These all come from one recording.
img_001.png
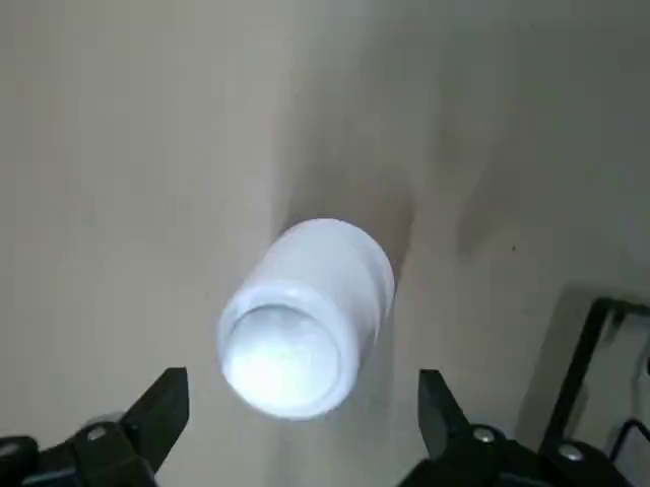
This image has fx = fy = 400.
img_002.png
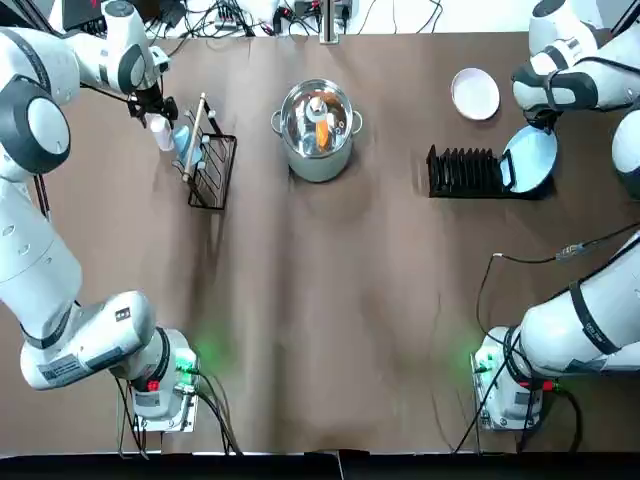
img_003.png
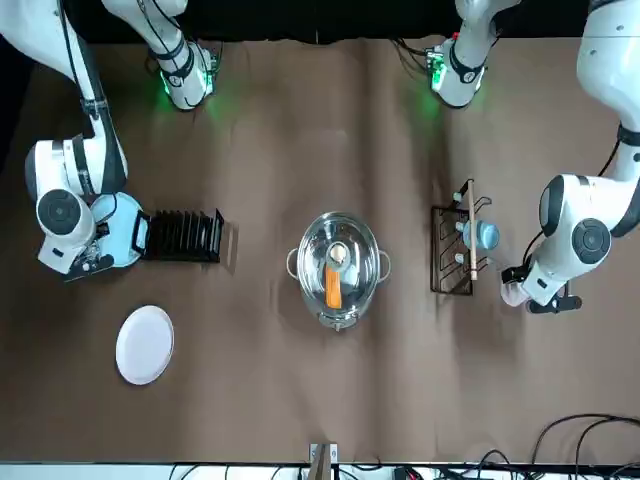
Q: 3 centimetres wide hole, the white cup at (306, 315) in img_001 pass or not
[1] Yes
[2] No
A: 2
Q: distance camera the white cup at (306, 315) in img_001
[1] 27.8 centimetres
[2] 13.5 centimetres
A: 2
